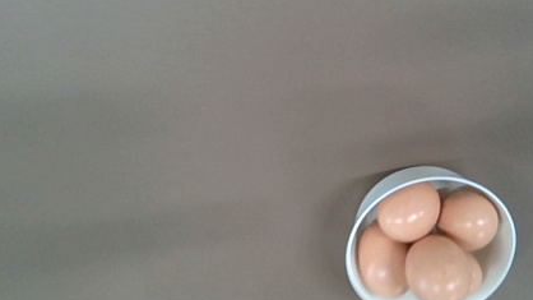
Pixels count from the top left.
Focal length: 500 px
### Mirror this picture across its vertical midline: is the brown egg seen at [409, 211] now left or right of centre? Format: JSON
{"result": "left"}

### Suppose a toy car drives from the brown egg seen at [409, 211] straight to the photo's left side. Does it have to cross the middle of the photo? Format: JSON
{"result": "yes"}

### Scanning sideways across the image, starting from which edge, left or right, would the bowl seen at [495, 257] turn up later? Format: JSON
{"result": "left"}

